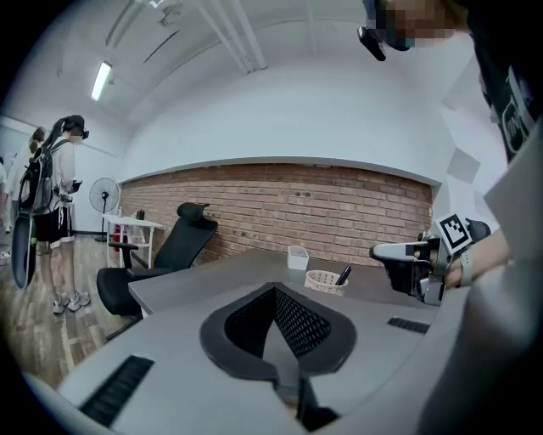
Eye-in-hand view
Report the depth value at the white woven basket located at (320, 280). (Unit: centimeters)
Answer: 28.1
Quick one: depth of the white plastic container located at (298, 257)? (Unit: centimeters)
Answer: 58.3
